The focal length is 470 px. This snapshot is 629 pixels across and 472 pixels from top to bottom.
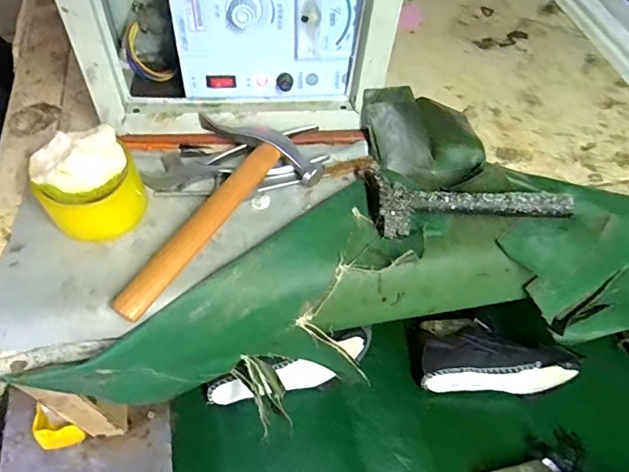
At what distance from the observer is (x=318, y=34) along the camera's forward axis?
0.47 meters

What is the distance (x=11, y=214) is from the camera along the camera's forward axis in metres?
0.46

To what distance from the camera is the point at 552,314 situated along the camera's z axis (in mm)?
516

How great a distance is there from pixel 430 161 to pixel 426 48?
23.7 centimetres

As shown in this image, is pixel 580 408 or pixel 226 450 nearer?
pixel 226 450

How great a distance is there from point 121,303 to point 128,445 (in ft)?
1.25

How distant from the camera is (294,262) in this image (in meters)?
0.43

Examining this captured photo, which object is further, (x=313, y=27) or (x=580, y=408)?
(x=580, y=408)

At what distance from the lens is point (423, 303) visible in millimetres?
476

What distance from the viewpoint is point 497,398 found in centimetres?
76.8

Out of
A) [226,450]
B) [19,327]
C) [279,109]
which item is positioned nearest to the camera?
[19,327]

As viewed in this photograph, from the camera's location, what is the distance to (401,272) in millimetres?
449

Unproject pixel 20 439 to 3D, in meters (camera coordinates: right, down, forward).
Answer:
(-0.414, 0.286, 0.660)

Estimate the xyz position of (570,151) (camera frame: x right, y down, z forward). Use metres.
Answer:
(0.303, -0.100, 0.554)

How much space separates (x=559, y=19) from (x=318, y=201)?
532 millimetres

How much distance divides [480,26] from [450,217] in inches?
15.07

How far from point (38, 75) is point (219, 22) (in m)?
0.27

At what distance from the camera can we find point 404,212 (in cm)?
45.4

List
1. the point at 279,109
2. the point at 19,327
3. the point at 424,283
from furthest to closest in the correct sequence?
the point at 279,109
the point at 424,283
the point at 19,327

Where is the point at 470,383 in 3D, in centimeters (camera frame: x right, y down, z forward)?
(25.0, 23.6, 75.0)

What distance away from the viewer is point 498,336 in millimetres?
777

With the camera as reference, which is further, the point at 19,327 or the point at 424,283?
the point at 424,283

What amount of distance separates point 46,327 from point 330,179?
29.8 cm
